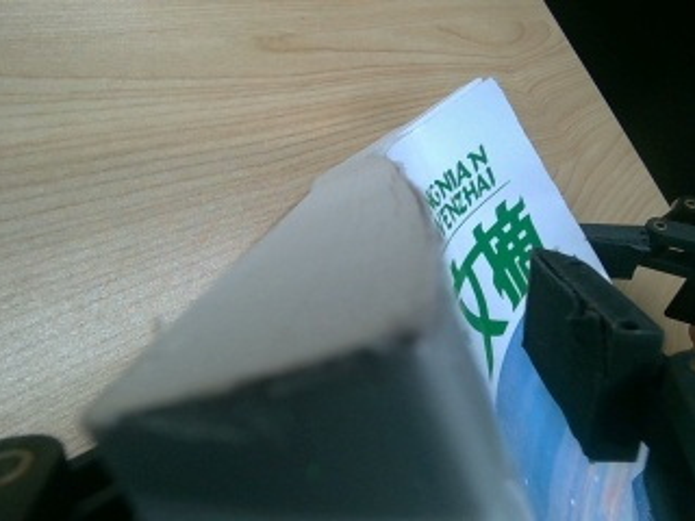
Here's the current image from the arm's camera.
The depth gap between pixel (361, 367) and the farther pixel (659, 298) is 0.207 m.
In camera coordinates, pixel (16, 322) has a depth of 0.103 m.
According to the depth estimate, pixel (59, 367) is 0.104 m from the camera.
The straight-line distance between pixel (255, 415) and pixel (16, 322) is 0.070 m.
